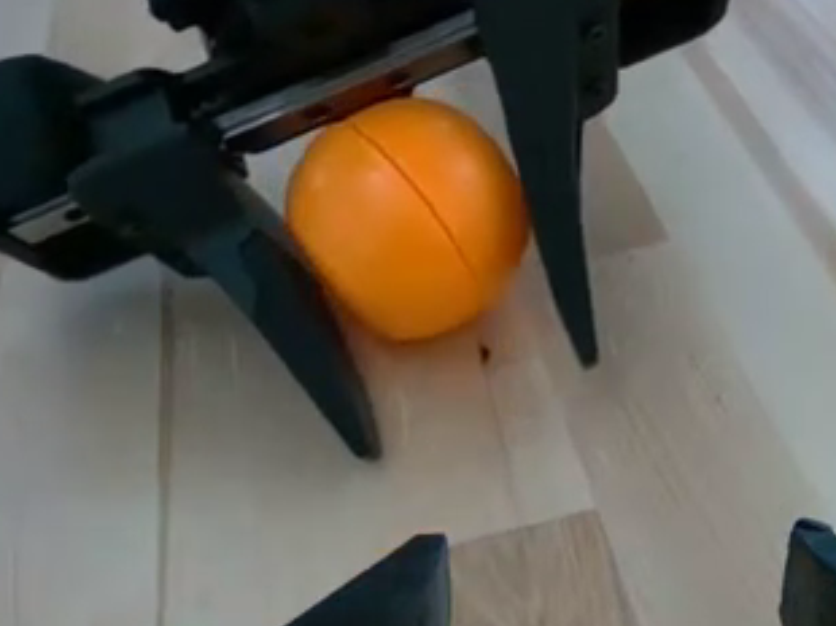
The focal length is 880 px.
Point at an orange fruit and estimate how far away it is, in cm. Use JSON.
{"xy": [408, 214], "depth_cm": 17.9}
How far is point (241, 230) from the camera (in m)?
0.181
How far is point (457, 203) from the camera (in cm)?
18.1
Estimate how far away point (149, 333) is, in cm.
22.8
